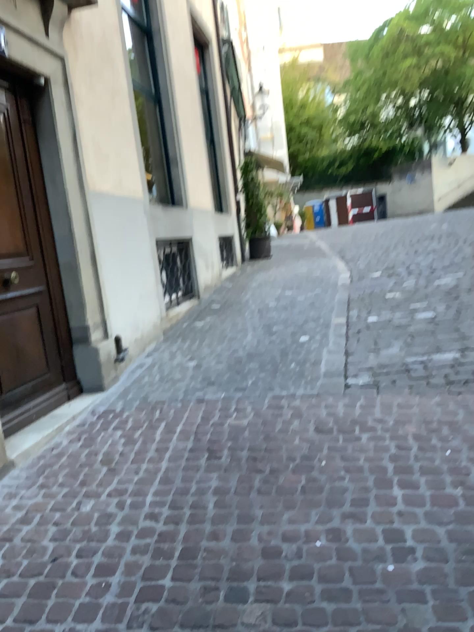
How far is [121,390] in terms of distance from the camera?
397 centimetres

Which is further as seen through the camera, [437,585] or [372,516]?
[372,516]

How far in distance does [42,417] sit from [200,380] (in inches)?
45.1

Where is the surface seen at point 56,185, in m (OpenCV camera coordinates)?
(-1.32, -0.91, 3.88)

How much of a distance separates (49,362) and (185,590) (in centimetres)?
231

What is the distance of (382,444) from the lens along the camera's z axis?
2.62 metres

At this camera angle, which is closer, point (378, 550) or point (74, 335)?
point (378, 550)

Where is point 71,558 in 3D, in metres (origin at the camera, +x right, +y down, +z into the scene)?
(-0.64, 0.97, 2.06)

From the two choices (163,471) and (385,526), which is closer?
(385,526)

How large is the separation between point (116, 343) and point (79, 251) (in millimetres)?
812

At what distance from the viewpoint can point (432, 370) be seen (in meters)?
3.51

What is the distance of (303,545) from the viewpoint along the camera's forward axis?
76.9 inches

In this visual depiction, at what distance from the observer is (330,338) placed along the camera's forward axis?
4.57 metres

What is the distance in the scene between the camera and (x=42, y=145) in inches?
148

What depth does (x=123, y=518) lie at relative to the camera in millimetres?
2291

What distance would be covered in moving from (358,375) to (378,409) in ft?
2.02

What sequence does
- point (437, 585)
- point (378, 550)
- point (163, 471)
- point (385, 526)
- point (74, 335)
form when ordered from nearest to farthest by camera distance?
point (437, 585) → point (378, 550) → point (385, 526) → point (163, 471) → point (74, 335)

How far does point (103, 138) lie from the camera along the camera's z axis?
4.46m

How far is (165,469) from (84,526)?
529 mm

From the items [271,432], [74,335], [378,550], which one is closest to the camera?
[378,550]

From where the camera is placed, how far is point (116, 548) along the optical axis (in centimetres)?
210

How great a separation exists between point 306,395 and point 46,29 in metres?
3.14

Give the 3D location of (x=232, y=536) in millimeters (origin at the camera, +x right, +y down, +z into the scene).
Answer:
(-15, 891, 2074)
